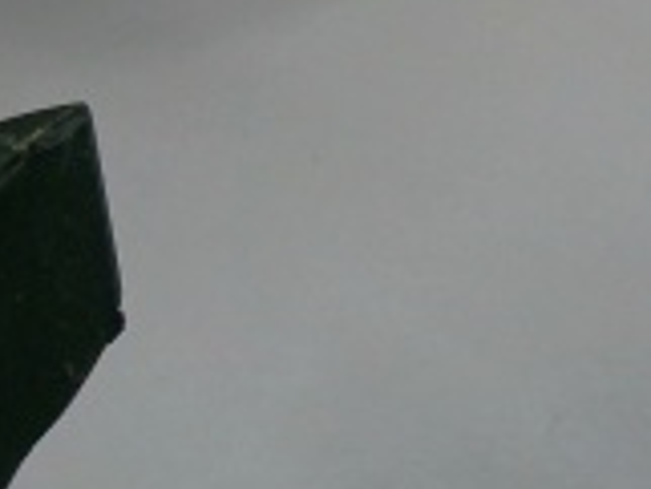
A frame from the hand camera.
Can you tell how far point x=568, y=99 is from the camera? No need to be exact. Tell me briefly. Somewhere near 0.24 metres.
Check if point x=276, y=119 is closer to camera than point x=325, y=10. yep
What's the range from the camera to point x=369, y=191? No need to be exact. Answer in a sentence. I'd estimate 0.22 metres.
